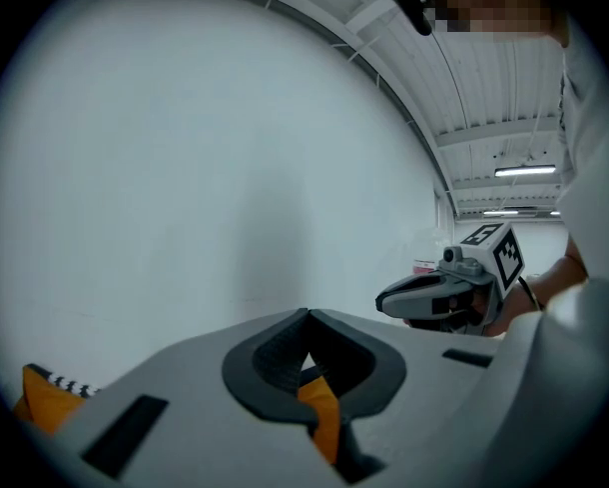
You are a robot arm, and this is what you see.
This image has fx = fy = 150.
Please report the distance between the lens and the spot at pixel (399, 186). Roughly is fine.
1.07 meters
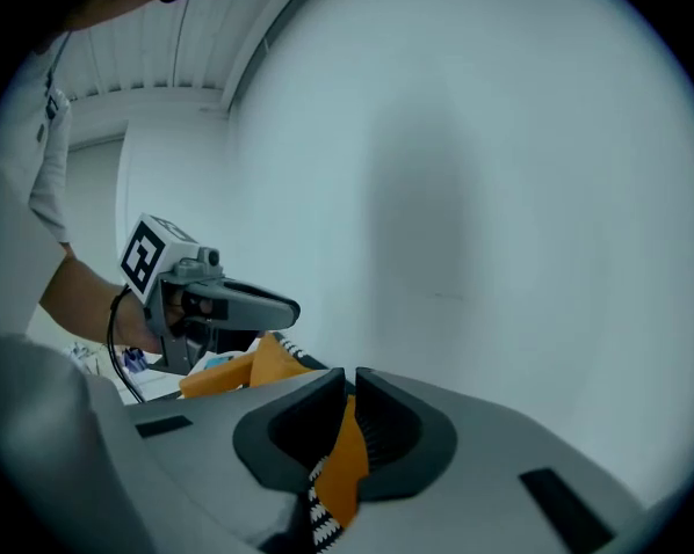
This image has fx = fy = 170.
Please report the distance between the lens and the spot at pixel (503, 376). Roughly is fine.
0.23 meters
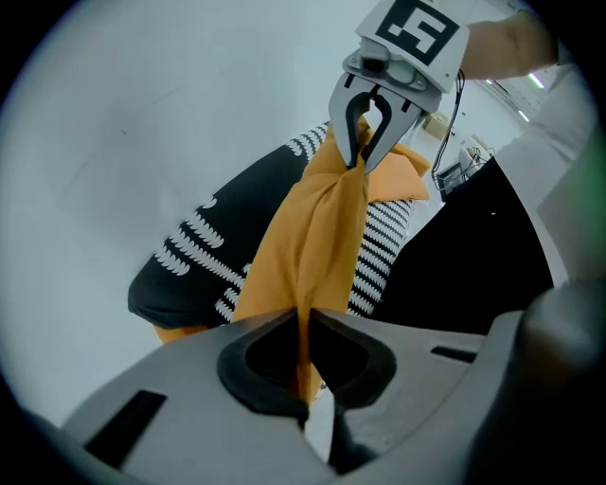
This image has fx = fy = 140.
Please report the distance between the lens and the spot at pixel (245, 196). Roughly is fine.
0.44 meters
